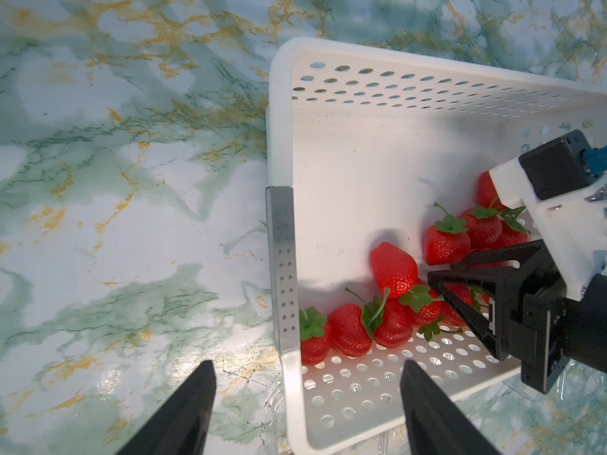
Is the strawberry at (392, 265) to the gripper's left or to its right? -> Right, I think.
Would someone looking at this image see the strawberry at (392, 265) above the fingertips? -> Yes.
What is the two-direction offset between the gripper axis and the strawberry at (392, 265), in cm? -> Aligning the claw with the strawberry at (392, 265) in the gripper frame takes 7.8 centimetres right and 4.5 centimetres down.
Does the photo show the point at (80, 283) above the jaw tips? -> Yes.
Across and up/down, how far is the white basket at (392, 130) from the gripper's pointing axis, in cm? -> Move the gripper 8.2 centimetres right and 5.0 centimetres up.
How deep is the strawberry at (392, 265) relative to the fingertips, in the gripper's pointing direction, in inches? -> About 5.1 inches.
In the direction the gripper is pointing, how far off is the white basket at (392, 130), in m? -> Around 0.192 metres forward.
